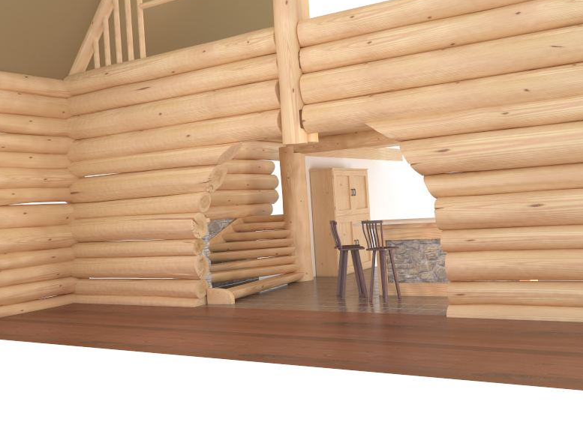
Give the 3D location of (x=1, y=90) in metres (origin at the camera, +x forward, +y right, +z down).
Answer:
(11.88, -5.20, -2.30)

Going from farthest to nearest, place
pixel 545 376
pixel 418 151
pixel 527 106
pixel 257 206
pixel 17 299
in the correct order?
pixel 257 206
pixel 17 299
pixel 418 151
pixel 527 106
pixel 545 376

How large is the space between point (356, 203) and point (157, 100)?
5.74 meters

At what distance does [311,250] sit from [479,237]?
6393 millimetres

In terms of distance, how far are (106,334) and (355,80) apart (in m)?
5.09

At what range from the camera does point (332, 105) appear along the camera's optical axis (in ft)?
32.6

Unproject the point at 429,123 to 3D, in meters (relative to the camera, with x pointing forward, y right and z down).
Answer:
(9.16, 1.90, -1.31)

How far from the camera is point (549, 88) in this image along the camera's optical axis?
8297 mm

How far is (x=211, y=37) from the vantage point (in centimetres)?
1542

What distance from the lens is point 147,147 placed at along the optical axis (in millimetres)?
11936

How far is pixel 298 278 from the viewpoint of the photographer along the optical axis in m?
14.0

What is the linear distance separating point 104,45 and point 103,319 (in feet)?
17.4

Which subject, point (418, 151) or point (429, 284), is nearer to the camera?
point (418, 151)

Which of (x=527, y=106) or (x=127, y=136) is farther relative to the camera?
(x=127, y=136)

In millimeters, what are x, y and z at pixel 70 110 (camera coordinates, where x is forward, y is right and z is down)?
(13056, -4364, -2130)

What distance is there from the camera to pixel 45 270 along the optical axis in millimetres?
12561

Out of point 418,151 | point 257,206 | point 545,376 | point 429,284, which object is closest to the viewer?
point 545,376

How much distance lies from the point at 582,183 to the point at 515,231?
1.01 metres

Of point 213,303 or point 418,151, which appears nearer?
point 418,151

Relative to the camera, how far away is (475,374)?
20.1 ft

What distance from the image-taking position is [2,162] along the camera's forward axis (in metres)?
11.8

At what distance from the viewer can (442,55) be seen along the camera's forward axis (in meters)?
9.02

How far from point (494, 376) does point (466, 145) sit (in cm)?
373
